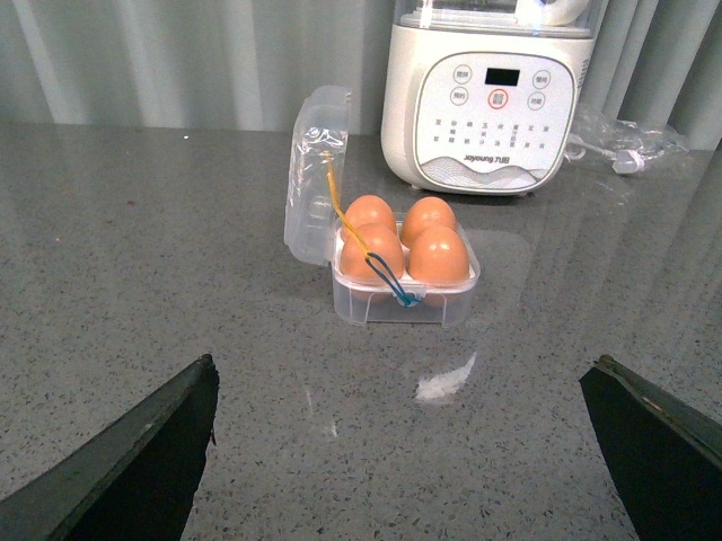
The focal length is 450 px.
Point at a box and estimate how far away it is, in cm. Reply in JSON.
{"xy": [311, 231], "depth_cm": 27.7}
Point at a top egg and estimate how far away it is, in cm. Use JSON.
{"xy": [430, 211], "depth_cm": 33.1}
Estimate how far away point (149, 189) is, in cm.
49.3
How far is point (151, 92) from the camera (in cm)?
68.5
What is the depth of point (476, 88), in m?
0.42
